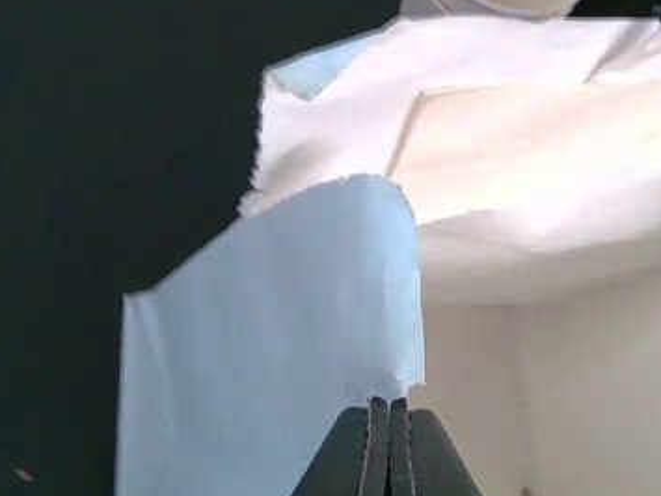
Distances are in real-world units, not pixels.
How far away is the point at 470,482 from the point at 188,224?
341mm

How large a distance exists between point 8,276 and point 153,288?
0.231ft

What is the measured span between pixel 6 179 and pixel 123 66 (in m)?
0.091

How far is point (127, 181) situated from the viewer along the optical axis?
40.2cm

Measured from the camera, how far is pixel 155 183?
404 millimetres

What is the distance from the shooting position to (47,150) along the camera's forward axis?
1.317ft

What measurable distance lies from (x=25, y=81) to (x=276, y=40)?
0.475ft

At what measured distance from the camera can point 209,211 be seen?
15.85 inches

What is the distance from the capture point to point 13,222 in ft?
1.267

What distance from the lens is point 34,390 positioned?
0.362m

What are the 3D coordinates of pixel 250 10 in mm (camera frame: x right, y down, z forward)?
(-49, -148, 449)

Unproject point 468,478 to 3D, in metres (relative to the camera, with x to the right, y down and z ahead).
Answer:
(0.014, 0.022, 0.072)

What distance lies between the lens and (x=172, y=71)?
427 mm

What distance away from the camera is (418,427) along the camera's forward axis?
0.275ft

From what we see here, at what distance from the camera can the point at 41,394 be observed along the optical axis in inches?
14.23

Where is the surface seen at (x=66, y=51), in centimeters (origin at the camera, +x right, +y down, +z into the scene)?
(-15.1, -11.3, 42.2)
